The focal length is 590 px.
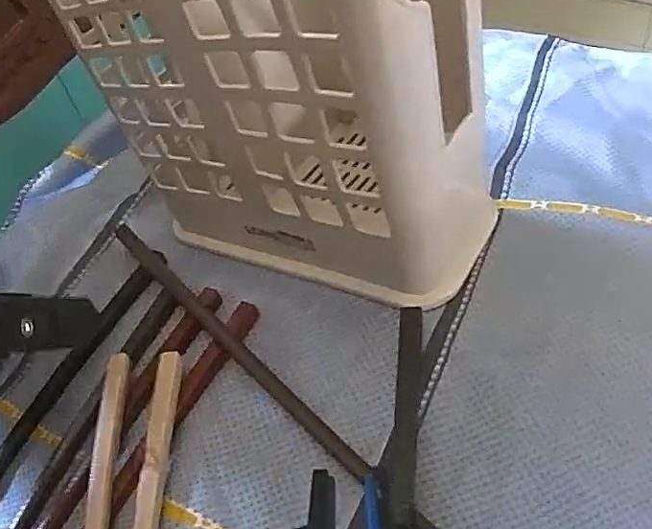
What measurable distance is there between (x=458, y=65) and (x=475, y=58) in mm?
11

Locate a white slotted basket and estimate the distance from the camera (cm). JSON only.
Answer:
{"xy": [267, 102], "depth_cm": 16.6}

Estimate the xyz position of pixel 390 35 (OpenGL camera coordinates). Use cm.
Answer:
(1.5, 5.4, -13.2)

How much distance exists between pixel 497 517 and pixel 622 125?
187mm

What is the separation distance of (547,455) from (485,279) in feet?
0.229

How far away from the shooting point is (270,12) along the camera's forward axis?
140 millimetres

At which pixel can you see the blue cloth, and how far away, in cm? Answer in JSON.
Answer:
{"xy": [650, 389], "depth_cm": 15.6}

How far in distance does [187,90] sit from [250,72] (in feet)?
0.104

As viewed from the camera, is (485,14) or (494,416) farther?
(485,14)

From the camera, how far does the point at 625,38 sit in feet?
3.679

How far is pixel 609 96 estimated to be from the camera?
256mm

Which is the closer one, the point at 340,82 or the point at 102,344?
the point at 340,82

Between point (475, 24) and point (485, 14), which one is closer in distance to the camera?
point (475, 24)

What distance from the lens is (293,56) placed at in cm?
14.6

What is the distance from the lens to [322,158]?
17.1 cm

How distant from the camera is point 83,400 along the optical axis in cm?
20.9

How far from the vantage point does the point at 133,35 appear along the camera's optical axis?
0.172m

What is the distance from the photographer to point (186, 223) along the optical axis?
25.1 centimetres

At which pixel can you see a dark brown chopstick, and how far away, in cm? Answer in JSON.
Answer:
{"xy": [257, 370], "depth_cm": 19.3}

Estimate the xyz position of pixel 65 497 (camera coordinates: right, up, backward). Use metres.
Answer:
(-0.090, -0.077, -0.176)
